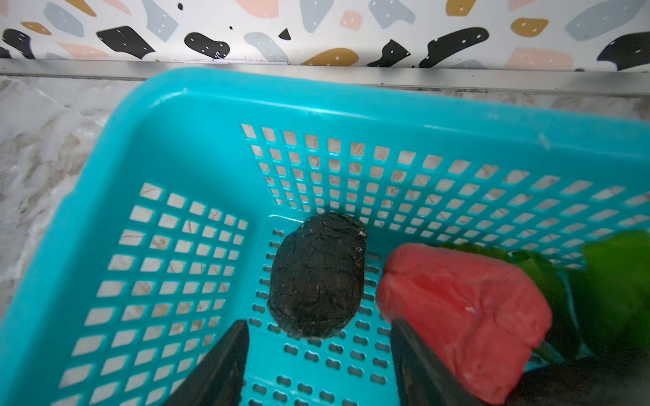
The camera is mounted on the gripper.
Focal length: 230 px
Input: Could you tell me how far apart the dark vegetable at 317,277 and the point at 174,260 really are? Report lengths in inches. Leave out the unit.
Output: 3.1
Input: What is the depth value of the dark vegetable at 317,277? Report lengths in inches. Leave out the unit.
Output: 4.8
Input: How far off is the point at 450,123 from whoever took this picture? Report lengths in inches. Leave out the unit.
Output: 3.2
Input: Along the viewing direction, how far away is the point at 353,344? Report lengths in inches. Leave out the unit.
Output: 6.2
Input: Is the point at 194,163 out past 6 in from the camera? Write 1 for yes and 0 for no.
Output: 0
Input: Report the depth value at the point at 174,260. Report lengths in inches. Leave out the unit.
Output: 5.0
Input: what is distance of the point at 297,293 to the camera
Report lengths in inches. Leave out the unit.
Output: 4.7
